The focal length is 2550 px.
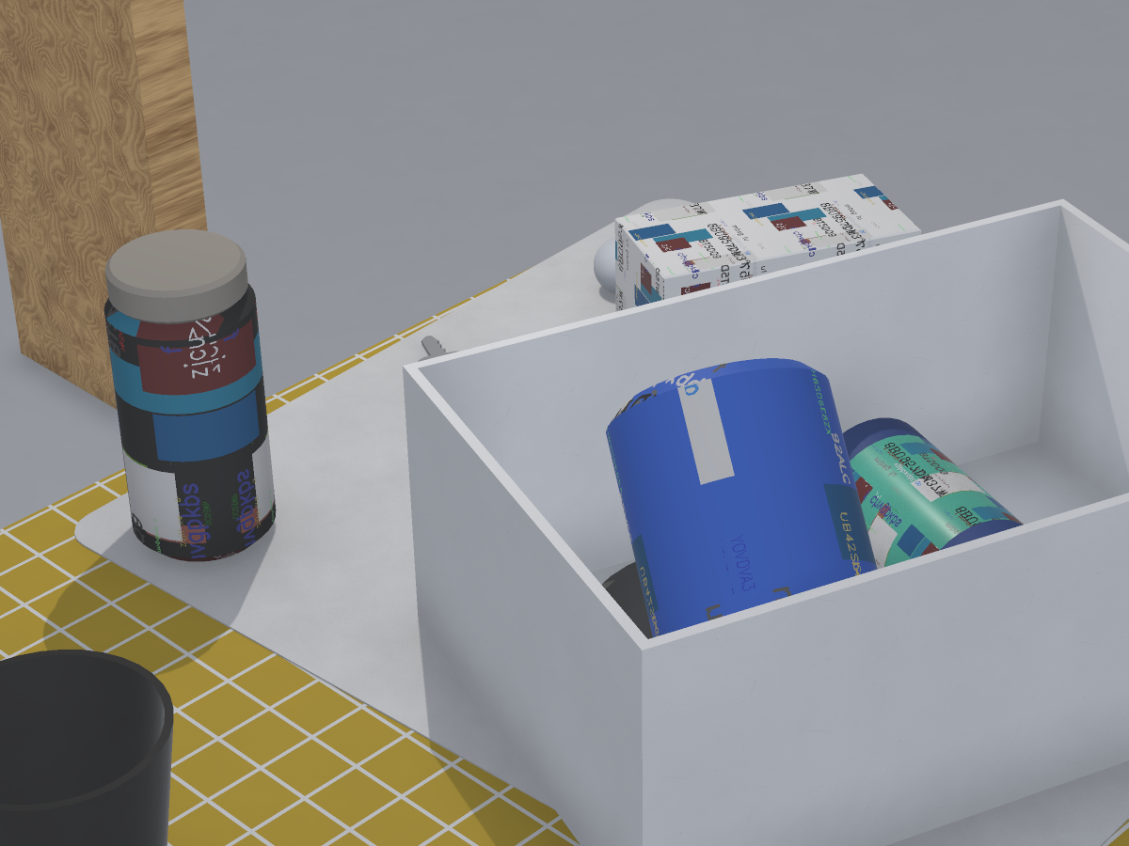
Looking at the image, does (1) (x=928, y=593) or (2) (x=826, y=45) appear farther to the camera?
(2) (x=826, y=45)

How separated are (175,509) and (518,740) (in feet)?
0.631

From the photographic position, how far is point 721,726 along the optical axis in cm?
84.3

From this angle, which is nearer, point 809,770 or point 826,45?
point 809,770

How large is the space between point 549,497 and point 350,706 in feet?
0.383

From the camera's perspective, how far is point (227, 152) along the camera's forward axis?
10.982 feet

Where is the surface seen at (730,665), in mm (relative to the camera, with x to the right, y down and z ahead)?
(54, 79, 831)

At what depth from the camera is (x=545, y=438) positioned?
1.006m

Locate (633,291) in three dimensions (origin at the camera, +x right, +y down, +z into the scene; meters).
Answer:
(0.032, -0.060, 1.164)

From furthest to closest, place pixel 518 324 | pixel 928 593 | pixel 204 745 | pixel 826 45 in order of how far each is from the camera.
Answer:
pixel 826 45 → pixel 518 324 → pixel 204 745 → pixel 928 593

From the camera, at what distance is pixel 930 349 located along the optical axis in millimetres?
1073

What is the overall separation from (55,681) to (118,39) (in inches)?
67.43

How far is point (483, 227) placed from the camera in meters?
3.154

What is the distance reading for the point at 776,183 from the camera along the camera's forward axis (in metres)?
3.239

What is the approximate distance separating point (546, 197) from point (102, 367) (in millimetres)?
688

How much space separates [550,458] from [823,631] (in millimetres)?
200

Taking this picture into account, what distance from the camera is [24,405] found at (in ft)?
9.230

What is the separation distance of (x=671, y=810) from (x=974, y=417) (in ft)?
1.043

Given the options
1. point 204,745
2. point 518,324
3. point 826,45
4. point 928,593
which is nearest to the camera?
point 928,593

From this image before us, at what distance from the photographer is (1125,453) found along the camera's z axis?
106.8cm

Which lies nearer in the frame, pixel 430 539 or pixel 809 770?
pixel 809 770

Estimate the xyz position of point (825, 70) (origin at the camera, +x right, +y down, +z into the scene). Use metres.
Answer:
(0.361, -0.488, 3.531)

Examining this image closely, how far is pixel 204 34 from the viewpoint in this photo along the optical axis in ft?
12.080
